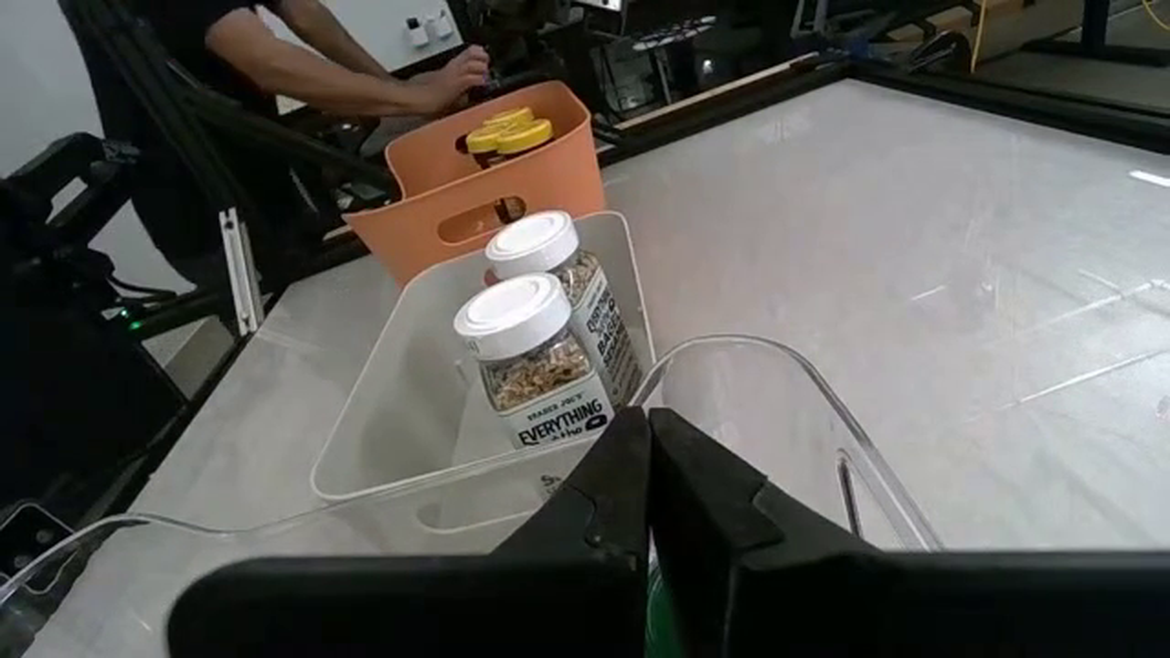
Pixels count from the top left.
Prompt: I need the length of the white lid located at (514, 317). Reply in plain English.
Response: Estimated 1.5 inches.

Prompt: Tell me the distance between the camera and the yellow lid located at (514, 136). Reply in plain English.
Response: Around 19.5 inches.

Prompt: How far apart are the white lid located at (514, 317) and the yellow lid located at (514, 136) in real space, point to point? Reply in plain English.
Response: My estimate is 13.1 inches.

